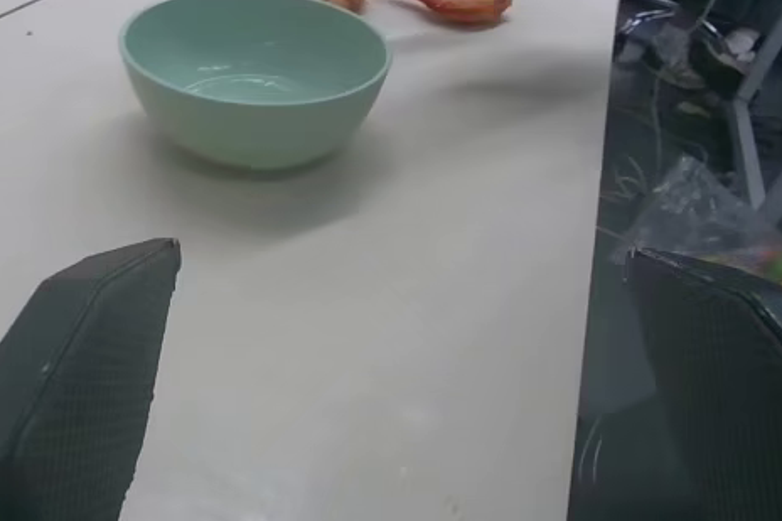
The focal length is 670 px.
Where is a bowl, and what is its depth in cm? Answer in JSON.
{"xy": [255, 80], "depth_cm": 37.1}
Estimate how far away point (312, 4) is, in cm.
36.9
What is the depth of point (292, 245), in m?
0.287
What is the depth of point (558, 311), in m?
0.275
